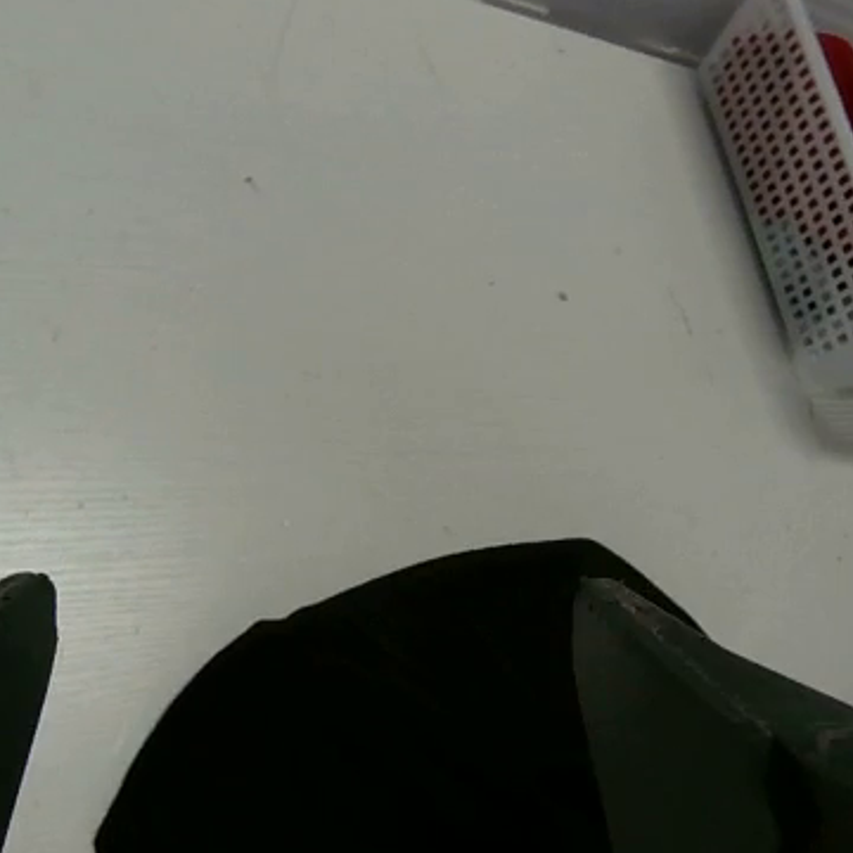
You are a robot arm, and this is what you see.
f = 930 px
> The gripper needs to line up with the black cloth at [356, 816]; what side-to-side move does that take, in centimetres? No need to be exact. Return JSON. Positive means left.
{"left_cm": -1}
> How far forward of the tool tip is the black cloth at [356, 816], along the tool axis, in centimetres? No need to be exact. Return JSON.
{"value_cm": 6}
